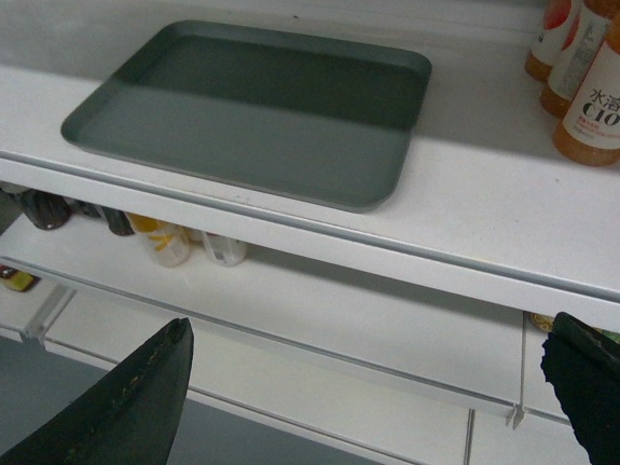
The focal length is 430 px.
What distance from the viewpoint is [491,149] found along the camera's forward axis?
1.342 ft

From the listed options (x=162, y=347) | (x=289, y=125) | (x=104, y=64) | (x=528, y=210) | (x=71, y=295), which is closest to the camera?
(x=162, y=347)

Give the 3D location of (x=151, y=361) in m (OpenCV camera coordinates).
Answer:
(-0.030, 0.024, 0.082)

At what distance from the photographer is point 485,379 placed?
55.0 centimetres

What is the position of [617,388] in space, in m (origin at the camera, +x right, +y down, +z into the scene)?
(0.056, 0.028, 0.076)

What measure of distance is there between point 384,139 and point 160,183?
21.6 cm

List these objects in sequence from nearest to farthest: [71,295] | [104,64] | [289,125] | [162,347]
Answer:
[162,347] < [289,125] < [104,64] < [71,295]

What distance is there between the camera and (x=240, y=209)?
0.38m

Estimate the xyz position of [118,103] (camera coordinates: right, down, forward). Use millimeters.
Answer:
(-211, -143, 478)

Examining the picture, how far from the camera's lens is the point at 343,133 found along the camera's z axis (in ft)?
1.40

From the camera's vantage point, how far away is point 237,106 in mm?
465

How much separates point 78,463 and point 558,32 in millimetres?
522

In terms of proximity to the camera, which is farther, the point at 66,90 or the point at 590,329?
the point at 66,90

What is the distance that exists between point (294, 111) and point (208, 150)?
101mm

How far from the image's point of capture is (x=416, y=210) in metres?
0.36

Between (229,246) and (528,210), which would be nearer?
(528,210)

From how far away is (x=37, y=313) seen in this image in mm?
940

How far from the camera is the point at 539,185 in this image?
378 mm

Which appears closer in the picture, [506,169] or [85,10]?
[506,169]

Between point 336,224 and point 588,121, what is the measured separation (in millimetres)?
238

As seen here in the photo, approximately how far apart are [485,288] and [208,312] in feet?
1.40

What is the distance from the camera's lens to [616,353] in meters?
0.08

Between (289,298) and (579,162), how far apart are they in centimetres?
41.3
